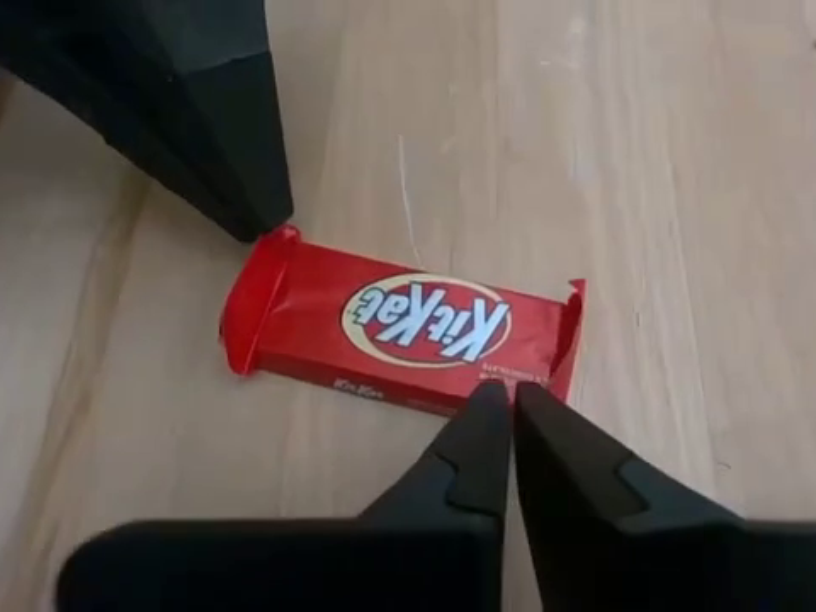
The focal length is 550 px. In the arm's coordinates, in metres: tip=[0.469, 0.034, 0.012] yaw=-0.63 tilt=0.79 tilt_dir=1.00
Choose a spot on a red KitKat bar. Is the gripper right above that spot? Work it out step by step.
Red KitKat bar: pixel (381, 330)
Spot straight below the gripper: (515, 418)
Offset right in the image ≈ -0.028 m
Offset up in the image ≈ 0.017 m
Image right, in the arm's axes = (cos(yaw), sin(yaw)) = (cos(-0.63), sin(-0.63)) = (0.808, -0.589)
Image up, in the arm's axes = (-sin(yaw), cos(yaw)) = (0.589, 0.808)
Move = offset right * image right + offset up * image up = -0.028 * (0.808, -0.589) + 0.017 * (0.589, 0.808) = (-0.013, 0.030) m
New position = tip + move = (0.469, 0.034) + (-0.013, 0.030) = (0.456, 0.064) m
Length of the move = sqrt((-0.013)^2 + 0.030^2) = 0.033 m
Lined up (within 0.02 m)? 0.033 >= 0.02, so no
